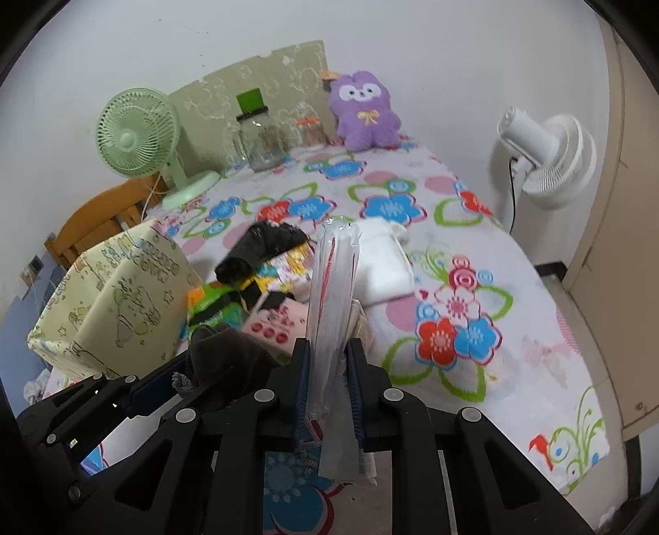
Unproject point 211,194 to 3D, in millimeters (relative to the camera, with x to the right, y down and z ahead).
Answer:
(-262, -165, 510)

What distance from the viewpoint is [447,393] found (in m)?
0.139

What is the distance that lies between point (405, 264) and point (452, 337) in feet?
0.229

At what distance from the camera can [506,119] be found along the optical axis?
1.428 ft

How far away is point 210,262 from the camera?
306mm

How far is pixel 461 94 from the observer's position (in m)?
0.506

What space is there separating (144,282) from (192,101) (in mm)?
608

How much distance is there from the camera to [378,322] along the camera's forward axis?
0.193m

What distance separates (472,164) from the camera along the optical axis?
64.3 centimetres

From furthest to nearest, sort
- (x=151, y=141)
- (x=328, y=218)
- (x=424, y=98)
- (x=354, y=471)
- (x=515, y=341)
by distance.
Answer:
(x=424, y=98) > (x=151, y=141) > (x=328, y=218) > (x=515, y=341) > (x=354, y=471)

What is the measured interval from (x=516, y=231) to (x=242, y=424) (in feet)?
3.641

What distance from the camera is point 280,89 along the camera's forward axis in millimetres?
520

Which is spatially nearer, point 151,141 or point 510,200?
point 151,141

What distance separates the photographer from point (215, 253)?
1.049ft

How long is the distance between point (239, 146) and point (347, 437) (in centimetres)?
71.0

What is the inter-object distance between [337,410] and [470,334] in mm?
117

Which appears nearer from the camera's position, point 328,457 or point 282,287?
point 328,457

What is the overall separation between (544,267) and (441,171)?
42.19 inches

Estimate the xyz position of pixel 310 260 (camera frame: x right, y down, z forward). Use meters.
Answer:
(-0.017, -0.007, 0.226)

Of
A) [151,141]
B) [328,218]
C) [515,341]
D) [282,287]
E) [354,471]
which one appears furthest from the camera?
[151,141]

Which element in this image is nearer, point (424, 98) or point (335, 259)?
point (335, 259)

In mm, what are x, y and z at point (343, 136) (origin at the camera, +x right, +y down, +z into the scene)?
(30, -286, 504)

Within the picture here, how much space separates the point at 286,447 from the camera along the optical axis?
0.062 m
